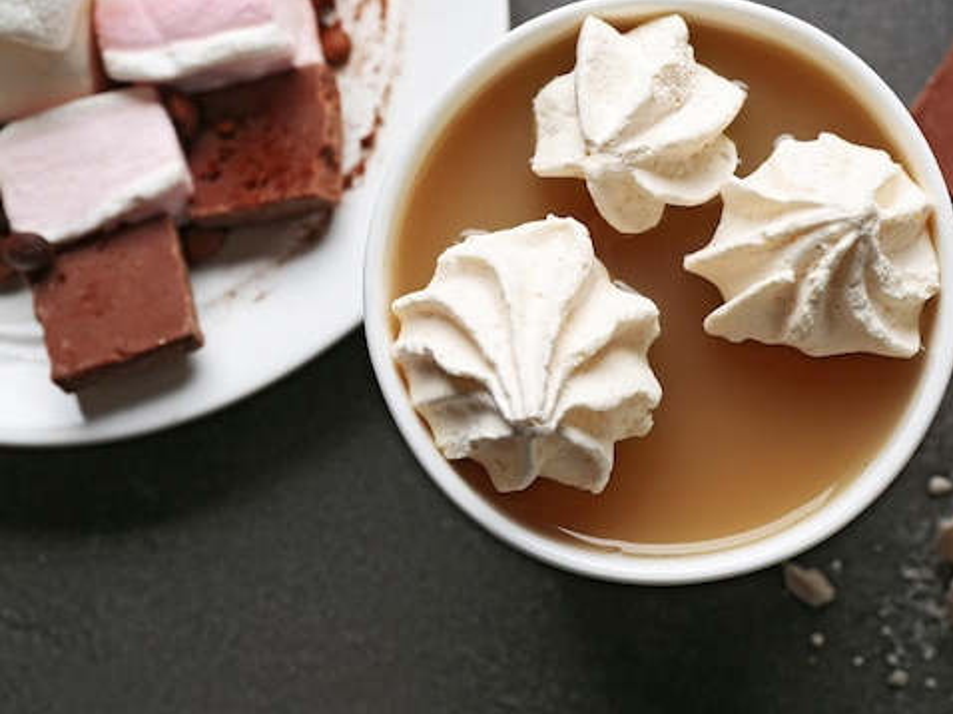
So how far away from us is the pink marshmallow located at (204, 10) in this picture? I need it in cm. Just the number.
40.2
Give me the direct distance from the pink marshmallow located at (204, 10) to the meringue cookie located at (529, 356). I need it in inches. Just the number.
4.6
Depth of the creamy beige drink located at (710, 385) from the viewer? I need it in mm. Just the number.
332
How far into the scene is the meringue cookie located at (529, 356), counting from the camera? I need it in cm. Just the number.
32.1
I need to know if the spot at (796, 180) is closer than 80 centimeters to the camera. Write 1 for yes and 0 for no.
1
